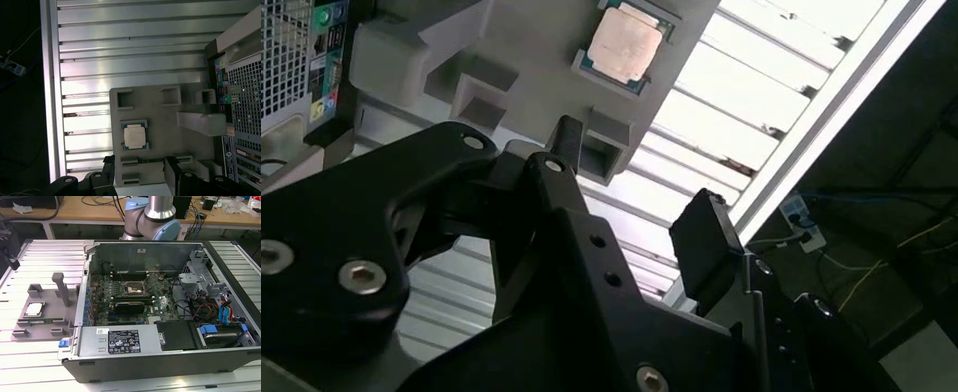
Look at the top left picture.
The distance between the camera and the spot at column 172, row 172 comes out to 12.2 centimeters.
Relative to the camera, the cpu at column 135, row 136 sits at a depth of 33.0 centimeters.
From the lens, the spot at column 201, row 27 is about 36.4 centimeters away.
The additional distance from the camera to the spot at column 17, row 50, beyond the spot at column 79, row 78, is 81.4 centimeters.
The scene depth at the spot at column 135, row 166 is 34.0 centimeters.
